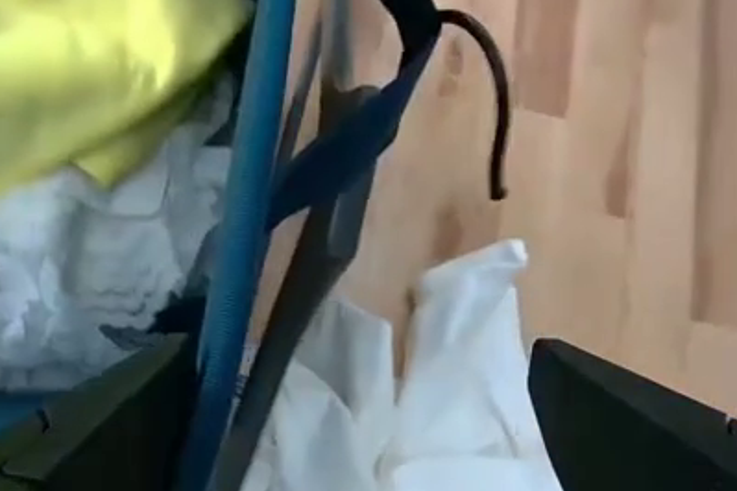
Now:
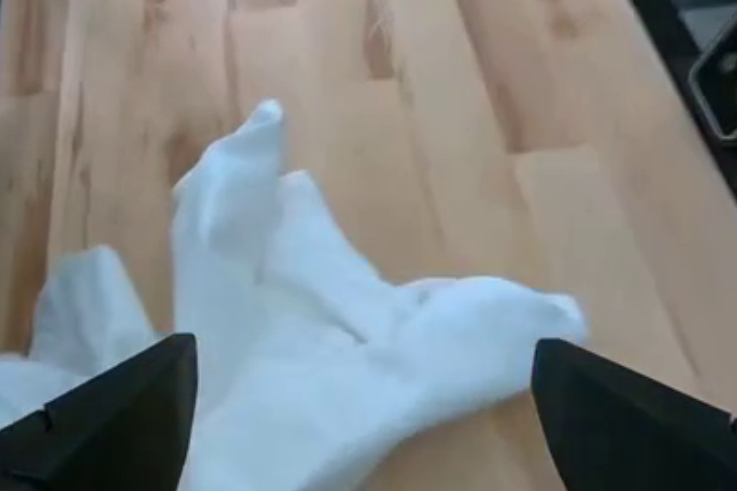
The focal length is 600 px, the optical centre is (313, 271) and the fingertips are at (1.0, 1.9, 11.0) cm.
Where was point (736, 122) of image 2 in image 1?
out of view
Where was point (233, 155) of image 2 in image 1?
[483, 283]
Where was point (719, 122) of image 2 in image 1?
out of view
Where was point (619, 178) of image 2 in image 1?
out of view
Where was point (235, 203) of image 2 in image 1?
[474, 319]
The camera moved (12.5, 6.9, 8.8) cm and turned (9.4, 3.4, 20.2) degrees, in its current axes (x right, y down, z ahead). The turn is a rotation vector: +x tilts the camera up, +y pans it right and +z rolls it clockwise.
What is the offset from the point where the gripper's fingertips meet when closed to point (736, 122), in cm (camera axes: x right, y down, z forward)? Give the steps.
In image 1: out of view, so can't triangulate
Depth ≈ 27.0 cm
Right of the camera ≈ 19.3 cm
Down from the camera ≈ -6.8 cm
Offset = (right, down, depth) - fingertips = (19.3, -6.8, 27.0) - (1.0, 1.9, 11.0) = (18.3, -8.7, 16.0) cm
Is that point where the fingertips would close? no
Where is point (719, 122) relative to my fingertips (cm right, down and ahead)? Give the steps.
In image 1: out of view, so can't triangulate
Depth ≈ 27.8 cm
Right of the camera ≈ 19.1 cm
Down from the camera ≈ -7.0 cm
Offset = (right, down, depth) - fingertips = (19.1, -7.0, 27.8) - (1.0, 1.9, 11.0) = (18.1, -8.9, 16.8) cm
Is that point where the fingertips would close? no
